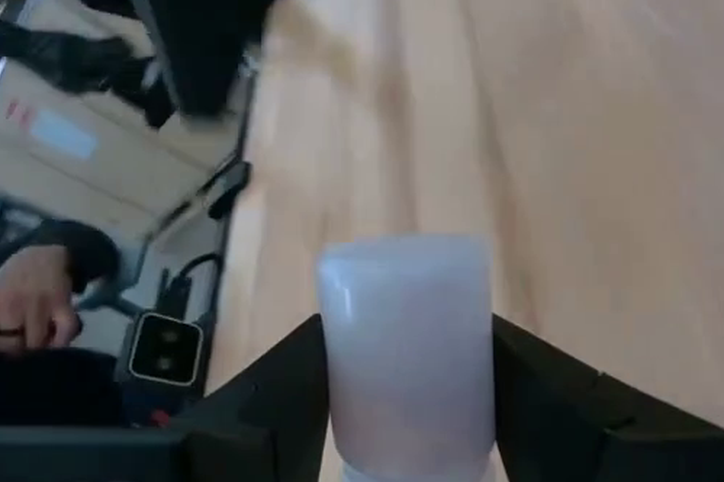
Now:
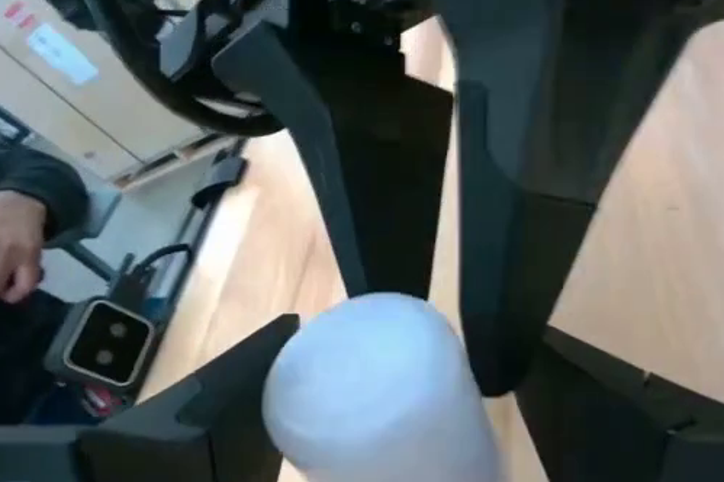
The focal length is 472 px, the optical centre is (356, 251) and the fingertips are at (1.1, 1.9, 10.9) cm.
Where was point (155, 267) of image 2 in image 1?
[191, 278]
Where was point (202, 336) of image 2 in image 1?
[246, 327]
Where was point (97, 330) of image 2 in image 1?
[152, 340]
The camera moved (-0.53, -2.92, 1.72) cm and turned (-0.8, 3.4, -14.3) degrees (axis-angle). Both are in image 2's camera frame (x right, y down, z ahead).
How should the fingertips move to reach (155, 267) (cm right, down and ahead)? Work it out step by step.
Same point in image 1: (191, 278)
Lens distortion: small
Without the rotation = (191, 278) rotated by (0.8, -3.4, 14.3) degrees = (158, 226)
Disparity in y = 226 − 267 = -41 px
Pixels from centre = 226 − 251 = -25 px
Depth = (focal length × move down − pixels from centre × move ahead) ÷ disparity = (472 × (-2.92) − (-25) × 1.72) ÷ (-41) = (-1378.24 − (-43)) ÷ (-41) = -1335.24 ÷ (-41) = 32.6 cm
Right of the camera = (x − centre x) × depth ÷ focal length = (155 − 356) × 32.6 ÷ 472 = -13.9 cm
Down from the camera = (y − centre y) × depth ÷ focal length = (267 − 251) × 32.6 ÷ 472 = 1.1 cm
From the fingertips = (right, down, depth) − fingertips = (-13.9, 1.1, 32.6) − (1.1, 1.9, 10.9) = (-15.0, -0.8, 21.7) cm
Would the fingertips close on that exact spot? no
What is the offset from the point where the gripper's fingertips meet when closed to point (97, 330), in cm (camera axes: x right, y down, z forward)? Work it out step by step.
Same point in image 1: (152, 340)
Lens distortion: small
Without the rotation = (152, 340) rotated by (0.8, -3.4, 14.3) degrees = (103, 278)
Disparity in y = 278 − 330 = -52 px
Pixels from centre = 278 − 251 = 27 px
Depth = (focal length × move down − pixels from centre × move ahead) ÷ disparity = (472 × (-2.92) − 27 × 1.72) ÷ (-52) = (-1378.24 − 46.44) ÷ (-52) = -1424.68 ÷ (-52) = 27.4 cm
Right of the camera = (x − centre x) × depth ÷ focal length = (97 − 356) × 27.4 ÷ 472 = -15.0 cm
Down from the camera = (y − centre y) × depth ÷ focal length = (330 − 251) × 27.4 ÷ 472 = 4.6 cm
From the fingertips = (right, down, depth) − fingertips = (-15.0, 4.6, 27.4) − (1.1, 1.9, 10.9) = (-16.1, 2.7, 16.5) cm
Would the fingertips close on that exact spot? no
